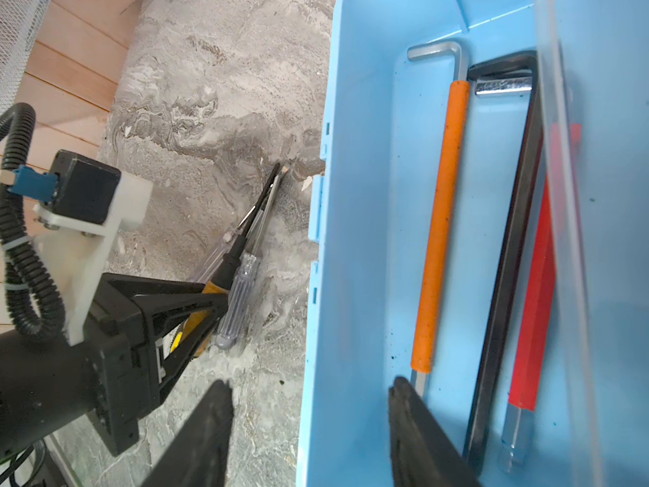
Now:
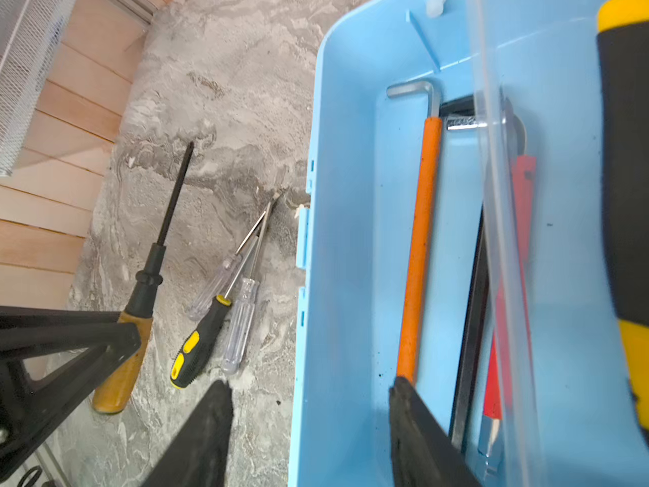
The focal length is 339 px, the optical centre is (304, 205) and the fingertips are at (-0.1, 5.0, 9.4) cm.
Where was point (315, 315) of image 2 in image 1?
[328, 291]
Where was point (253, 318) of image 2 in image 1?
[254, 295]
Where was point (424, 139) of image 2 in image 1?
[449, 105]
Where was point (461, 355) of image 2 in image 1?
[486, 339]
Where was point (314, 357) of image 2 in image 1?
[326, 336]
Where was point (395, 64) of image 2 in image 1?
[418, 22]
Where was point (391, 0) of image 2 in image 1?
out of view
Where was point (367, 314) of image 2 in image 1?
[381, 292]
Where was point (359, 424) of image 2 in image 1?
[371, 406]
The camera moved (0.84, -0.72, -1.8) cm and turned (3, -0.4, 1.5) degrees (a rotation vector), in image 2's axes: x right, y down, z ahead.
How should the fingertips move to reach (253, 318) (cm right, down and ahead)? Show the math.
In image 1: (254, 295)
Lens distortion: small
With the camera's turn undone = (254, 295) rotated by (-3, 0.4, -1.5) degrees = (258, 315)
Disparity in x = 258 - 253 = 5 px, too small to triangulate
Depth ≈ 29.3 cm
Right of the camera ≈ -4.5 cm
Down from the camera ≈ 9.1 cm
Offset = (right, down, depth) - fingertips = (-4.5, 9.1, 29.3) - (-0.1, 5.0, 9.4) = (-4.4, 4.1, 19.9) cm
Would the fingertips close on that exact spot? no
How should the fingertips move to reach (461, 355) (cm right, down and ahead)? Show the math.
In image 1: (486, 339)
Lens distortion: small
With the camera's turn undone = (486, 339) rotated by (-3, 0.4, -1.5) degrees = (497, 356)
Disparity in x = 497 - 461 = 36 px
Pixels from centre = 497 - 304 = 193 px
Depth = (focal length × move right - pixels from centre × move ahead) / disparity = (339 × 0.84 - 193 × (-1.8)) / 36 = (284.76 - (-347.4)) / 36 = 632.16 / 36 = 17.6 cm
Right of the camera ≈ 8.2 cm
Down from the camera ≈ 7.3 cm
Offset = (right, down, depth) - fingertips = (8.2, 7.3, 17.6) - (-0.1, 5.0, 9.4) = (8.3, 2.3, 8.2) cm
Would the fingertips close on that exact spot? no
